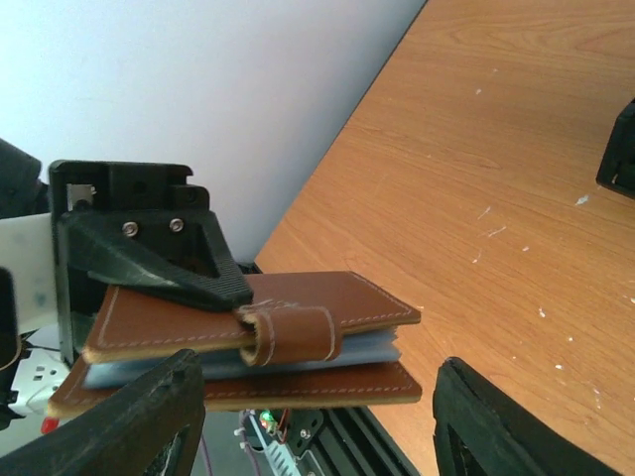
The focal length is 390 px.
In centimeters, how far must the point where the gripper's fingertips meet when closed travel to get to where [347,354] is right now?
2.4

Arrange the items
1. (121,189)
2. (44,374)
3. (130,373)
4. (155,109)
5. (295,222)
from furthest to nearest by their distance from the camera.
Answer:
(295,222) > (155,109) > (44,374) > (121,189) > (130,373)

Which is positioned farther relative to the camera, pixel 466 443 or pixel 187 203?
pixel 187 203

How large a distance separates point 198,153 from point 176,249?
53.8 cm

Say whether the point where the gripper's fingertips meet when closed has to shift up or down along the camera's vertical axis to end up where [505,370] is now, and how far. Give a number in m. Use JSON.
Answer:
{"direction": "down", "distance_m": 0.099}

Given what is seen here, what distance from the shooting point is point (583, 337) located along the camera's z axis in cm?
34.3

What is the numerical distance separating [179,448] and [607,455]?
36.6cm

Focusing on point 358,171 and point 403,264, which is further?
point 358,171

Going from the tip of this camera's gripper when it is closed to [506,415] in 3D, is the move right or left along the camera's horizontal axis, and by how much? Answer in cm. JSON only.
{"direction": "right", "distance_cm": 2.9}

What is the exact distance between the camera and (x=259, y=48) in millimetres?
650

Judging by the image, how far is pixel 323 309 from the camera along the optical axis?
0.372 ft

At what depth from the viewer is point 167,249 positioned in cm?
17.8

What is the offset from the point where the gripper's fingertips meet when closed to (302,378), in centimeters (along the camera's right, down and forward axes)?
(-0.6, 0.8, 1.6)

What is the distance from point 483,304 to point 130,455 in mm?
413

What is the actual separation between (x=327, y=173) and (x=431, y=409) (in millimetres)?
418

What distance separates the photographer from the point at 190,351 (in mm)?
86

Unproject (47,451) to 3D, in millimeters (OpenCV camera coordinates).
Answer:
(-35, 28, 50)

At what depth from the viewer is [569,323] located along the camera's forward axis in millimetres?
355

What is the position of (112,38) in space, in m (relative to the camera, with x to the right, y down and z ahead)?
(-0.292, -0.283, 0.548)

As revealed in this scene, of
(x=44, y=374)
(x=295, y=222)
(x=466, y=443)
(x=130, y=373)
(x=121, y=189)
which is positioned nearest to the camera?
(x=466, y=443)

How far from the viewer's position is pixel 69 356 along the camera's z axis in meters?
0.168

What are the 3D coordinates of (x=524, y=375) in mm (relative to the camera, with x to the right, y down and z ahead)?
(196, 132, 364)

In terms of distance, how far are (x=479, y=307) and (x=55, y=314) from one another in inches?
15.07

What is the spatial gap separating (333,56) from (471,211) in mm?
425

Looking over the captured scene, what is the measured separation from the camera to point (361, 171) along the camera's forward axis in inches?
24.79

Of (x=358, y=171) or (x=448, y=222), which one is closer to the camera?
(x=448, y=222)

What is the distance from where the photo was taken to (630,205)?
0.354 m
